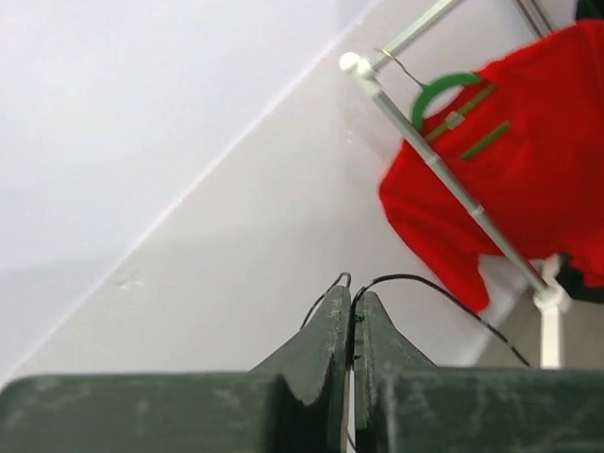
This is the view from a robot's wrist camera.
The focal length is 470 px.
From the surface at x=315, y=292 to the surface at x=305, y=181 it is 180 mm.
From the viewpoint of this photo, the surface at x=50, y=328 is 650 mm away.
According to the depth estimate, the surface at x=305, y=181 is 754 mm from the camera.
